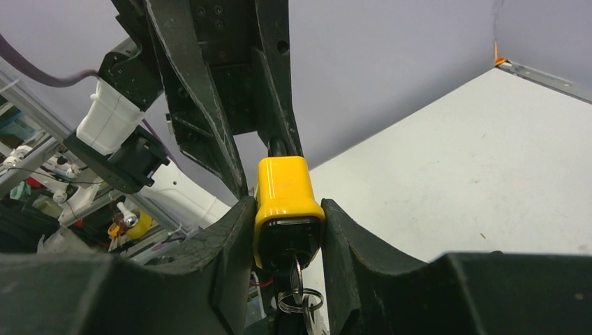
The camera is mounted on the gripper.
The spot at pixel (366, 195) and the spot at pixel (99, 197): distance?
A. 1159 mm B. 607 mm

A

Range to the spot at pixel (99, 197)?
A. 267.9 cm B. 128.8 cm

B

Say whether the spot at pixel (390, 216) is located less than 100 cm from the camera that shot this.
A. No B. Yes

B

